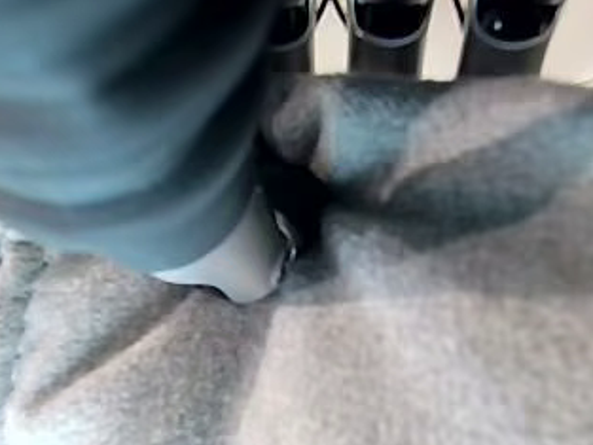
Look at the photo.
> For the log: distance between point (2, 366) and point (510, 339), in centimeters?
9.0 cm.
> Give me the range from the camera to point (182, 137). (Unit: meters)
0.065 m.
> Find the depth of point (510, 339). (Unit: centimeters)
8.4 cm.
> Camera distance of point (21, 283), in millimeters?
108 mm.
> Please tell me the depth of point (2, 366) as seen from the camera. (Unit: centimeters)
10.9 cm.
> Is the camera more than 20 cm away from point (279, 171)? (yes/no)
No.
